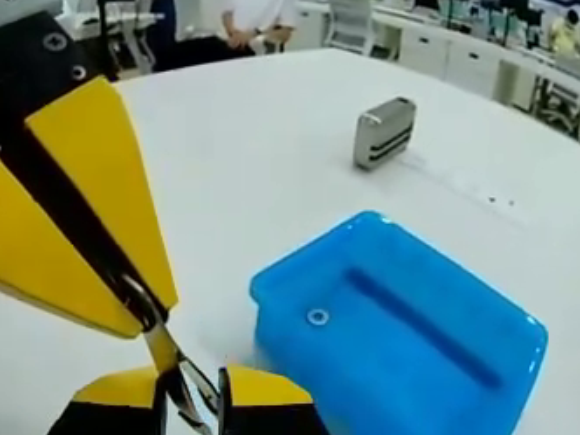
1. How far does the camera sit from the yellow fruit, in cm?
Not in this picture
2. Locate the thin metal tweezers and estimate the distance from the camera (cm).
(172,360), 8.5 cm
